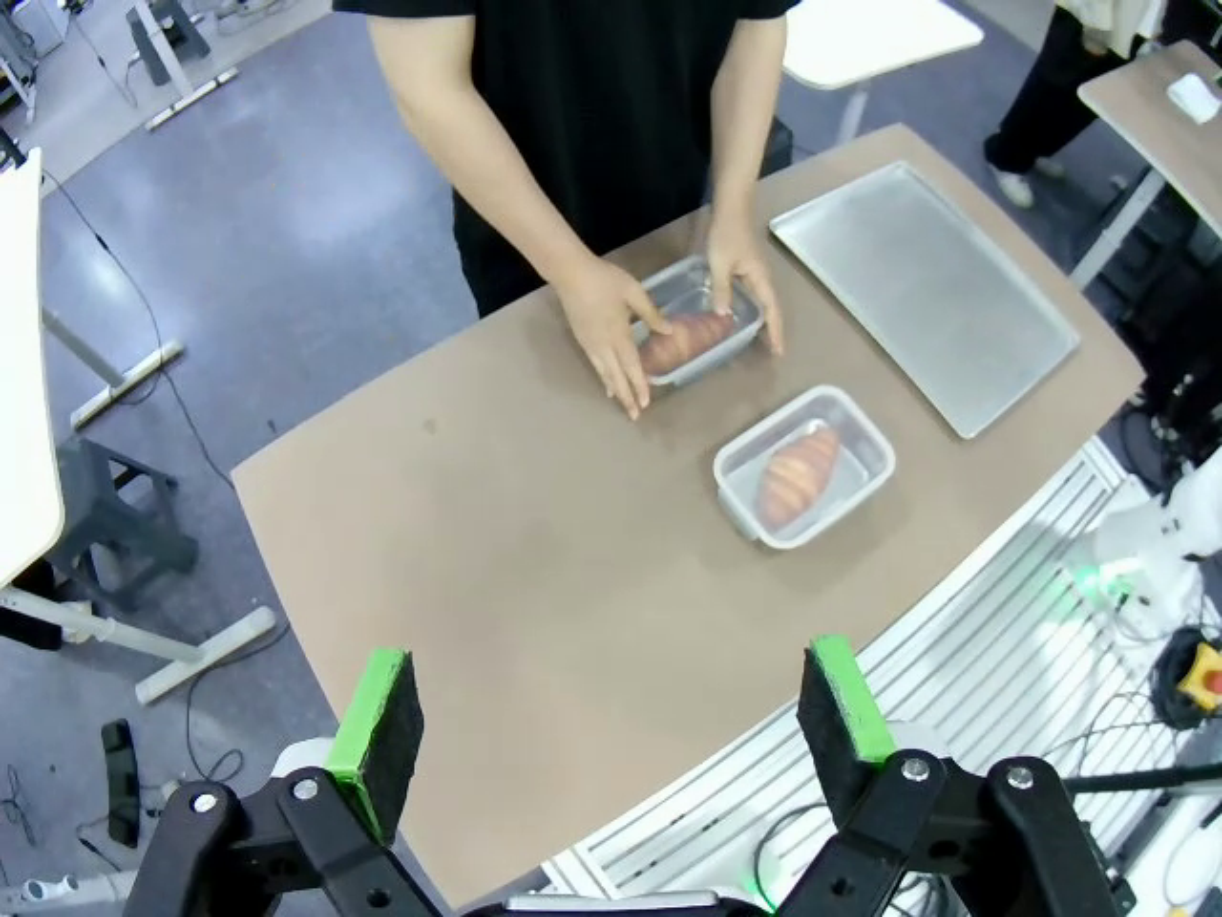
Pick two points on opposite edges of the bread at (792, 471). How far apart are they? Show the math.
Physical size ≈ 6.9 cm
Opposite edges: (775, 454), (818, 497)
Size in the image = √((818 - 775)² + (497 - 454)²) = 61 px
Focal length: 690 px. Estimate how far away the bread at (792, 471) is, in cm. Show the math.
Distance from the camera = focal length × physical size / size in the image = 690 × 6.9 / 61 = 78.0 cm
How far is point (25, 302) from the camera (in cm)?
95.2
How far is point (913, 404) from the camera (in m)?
0.827
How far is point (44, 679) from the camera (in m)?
1.506
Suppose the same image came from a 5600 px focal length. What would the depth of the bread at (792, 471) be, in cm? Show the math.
Distance from the camera = focal length × physical size / size in the image = 5600 × 6.9 / 61 = 633.4 cm
